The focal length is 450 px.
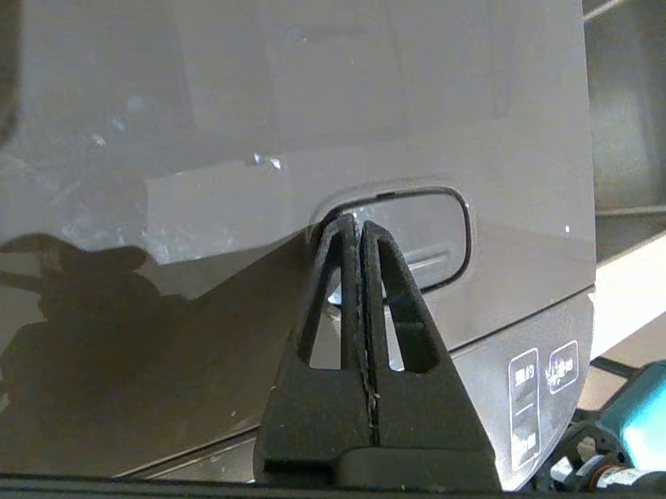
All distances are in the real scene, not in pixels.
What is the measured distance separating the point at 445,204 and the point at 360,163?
0.137 feet

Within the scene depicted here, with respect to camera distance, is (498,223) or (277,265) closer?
(277,265)

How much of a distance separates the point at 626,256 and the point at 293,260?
0.566 meters

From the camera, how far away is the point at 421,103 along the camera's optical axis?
0.176 m

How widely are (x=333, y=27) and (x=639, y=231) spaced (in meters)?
0.641

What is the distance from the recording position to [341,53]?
0.157 meters

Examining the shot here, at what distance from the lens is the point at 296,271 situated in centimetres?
15.3

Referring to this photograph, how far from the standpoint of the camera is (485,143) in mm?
194

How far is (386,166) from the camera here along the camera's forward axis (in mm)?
171

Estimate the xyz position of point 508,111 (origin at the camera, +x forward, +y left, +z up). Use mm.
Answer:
(197, -75, 60)

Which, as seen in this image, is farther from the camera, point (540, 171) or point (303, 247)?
point (540, 171)

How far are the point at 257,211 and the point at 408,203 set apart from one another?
0.062 m

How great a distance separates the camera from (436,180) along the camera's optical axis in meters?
0.182

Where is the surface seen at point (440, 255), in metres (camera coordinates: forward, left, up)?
(0.181, -0.042, -0.002)

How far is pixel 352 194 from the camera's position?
16.4cm

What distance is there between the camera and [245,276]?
0.474 feet

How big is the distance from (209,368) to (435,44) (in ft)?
0.476

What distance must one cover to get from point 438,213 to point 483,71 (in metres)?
0.062

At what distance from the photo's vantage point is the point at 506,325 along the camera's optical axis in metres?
0.199

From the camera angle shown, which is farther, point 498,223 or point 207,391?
point 498,223

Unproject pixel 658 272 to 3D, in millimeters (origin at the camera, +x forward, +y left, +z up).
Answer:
(598, -421, -30)
